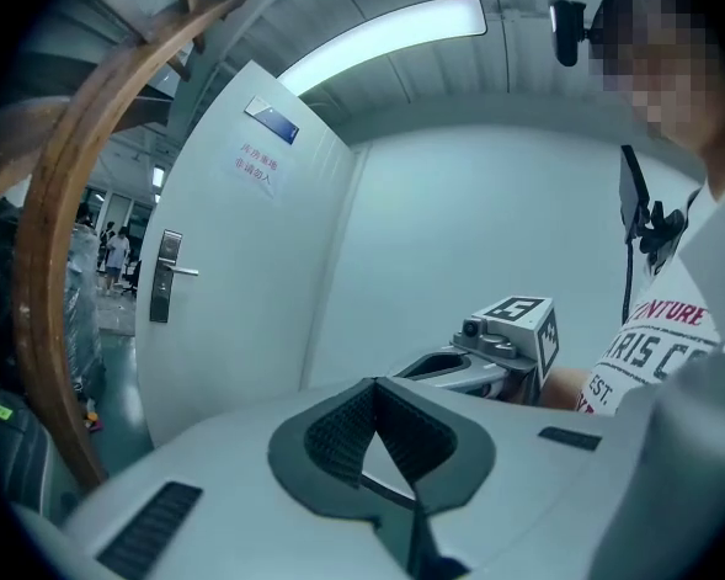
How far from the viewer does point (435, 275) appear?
83.2 cm

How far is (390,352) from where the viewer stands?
887mm

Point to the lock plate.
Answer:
(164,276)

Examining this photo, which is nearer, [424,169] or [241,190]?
[241,190]

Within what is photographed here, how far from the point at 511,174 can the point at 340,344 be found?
4.273 feet

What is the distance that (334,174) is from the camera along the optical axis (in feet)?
3.446

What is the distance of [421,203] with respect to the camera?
0.905 m

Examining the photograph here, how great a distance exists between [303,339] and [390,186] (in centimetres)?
106.4

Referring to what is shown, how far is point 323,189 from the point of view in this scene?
1.015m

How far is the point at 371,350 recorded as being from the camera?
3.080 feet

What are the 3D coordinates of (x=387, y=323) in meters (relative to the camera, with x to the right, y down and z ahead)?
(0.123, 0.167, 0.916)

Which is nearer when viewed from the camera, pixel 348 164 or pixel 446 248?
pixel 446 248

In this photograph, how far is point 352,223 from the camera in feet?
3.615

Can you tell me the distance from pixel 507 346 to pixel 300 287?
101.9 cm

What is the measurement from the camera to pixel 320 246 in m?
1.089

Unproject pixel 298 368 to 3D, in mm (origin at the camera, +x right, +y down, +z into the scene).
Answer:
(-409, 499, 1104)

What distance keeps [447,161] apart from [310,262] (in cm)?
97.3

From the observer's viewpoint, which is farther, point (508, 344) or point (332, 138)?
point (332, 138)
